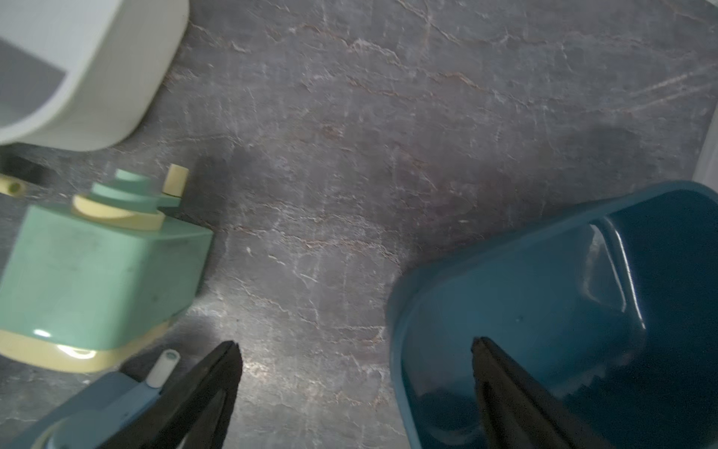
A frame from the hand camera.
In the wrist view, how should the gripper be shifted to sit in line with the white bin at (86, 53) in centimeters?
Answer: The horizontal and vertical correction to target the white bin at (86, 53) is 13.3 centimetres left and 10.0 centimetres up.
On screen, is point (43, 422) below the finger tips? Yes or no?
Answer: Yes.
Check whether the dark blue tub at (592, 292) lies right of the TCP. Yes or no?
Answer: Yes
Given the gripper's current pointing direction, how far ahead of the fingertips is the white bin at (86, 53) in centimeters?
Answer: Depth-wise, along the approach, the white bin at (86, 53) lies in front of the fingers by 8.0 centimetres.
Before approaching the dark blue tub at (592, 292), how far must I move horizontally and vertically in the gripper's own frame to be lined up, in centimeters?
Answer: Aligning the claw with the dark blue tub at (592, 292) in the gripper's frame takes 21.5 centimetres right and 7.0 centimetres down.
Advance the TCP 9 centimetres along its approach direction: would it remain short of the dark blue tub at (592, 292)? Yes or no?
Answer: Yes
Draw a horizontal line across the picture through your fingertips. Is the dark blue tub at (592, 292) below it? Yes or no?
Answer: No.
